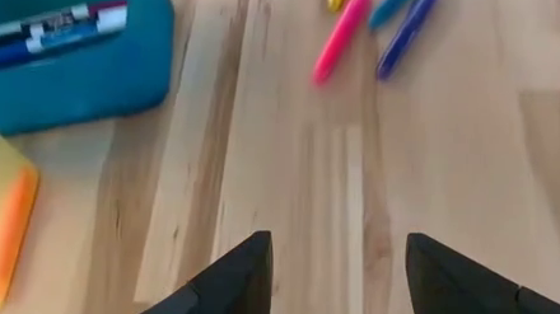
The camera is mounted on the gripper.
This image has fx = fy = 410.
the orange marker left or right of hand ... Left.
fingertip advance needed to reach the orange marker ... 14 cm.
